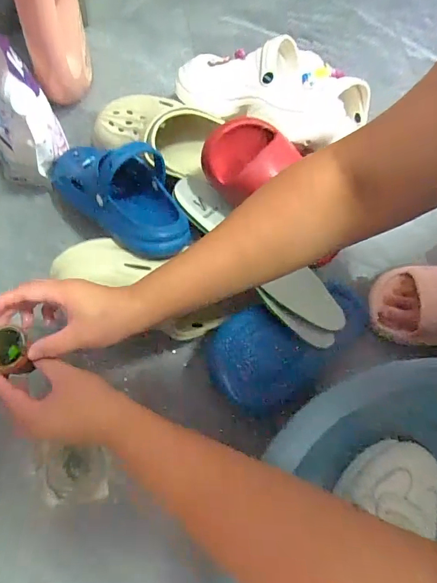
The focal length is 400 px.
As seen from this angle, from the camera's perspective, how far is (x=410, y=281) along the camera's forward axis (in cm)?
62.8

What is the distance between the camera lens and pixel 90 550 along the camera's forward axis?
0.488m

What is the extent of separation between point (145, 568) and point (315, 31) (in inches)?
37.26

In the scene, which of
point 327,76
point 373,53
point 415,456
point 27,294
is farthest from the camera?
point 373,53

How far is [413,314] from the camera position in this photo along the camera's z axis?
24.42 inches

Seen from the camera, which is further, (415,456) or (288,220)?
(415,456)

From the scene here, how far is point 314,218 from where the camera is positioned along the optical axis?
1.149 ft

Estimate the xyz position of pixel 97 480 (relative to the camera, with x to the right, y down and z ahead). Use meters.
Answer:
(-0.160, 0.234, 0.502)

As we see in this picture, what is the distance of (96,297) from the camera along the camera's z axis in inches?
14.08

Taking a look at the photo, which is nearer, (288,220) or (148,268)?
(288,220)

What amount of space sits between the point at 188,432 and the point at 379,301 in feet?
1.305

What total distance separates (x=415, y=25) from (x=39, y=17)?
2.439 feet

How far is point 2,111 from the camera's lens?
0.449 metres

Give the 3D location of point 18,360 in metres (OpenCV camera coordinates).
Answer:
(-0.186, 0.061, 0.341)

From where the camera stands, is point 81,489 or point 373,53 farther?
point 373,53

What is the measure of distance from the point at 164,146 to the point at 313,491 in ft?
1.583

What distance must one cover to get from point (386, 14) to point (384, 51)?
0.089m

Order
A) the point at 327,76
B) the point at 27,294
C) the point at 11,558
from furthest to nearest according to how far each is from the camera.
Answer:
the point at 327,76 > the point at 11,558 > the point at 27,294

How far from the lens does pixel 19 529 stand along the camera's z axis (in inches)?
18.39

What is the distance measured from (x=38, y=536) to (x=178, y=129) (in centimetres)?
57.1

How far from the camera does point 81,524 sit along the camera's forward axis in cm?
49.0

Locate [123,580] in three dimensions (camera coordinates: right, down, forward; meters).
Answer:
(-0.121, 0.339, 0.489)

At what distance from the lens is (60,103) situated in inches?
24.17
